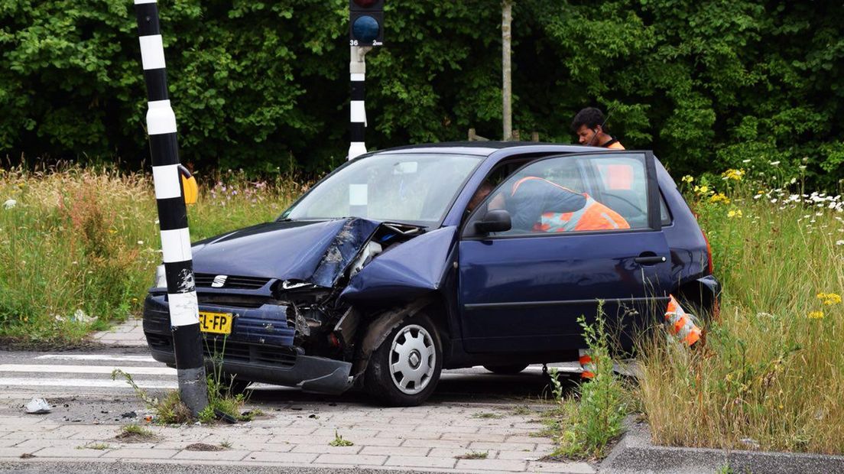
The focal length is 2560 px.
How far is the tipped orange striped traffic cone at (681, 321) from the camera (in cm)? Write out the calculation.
Opposite edges: (667, 303), (700, 340)
Actual size ~ 30.6 cm
Apparent size = sqrt((700 - 667)**2 + (340 - 303)**2) = 50 px
Depth = focal length * actual size / apparent size = 2560 * 30.6 / 50 = 1566.7 cm
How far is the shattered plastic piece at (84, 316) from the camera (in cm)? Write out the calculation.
Opposite edges: (74, 312), (94, 322)
Actual size ~ 20.7 cm
Apparent size = sqrt((94 - 74)**2 + (322 - 312)**2) = 22 px
Depth = focal length * actual size / apparent size = 2560 * 20.7 / 22 = 2408.7 cm
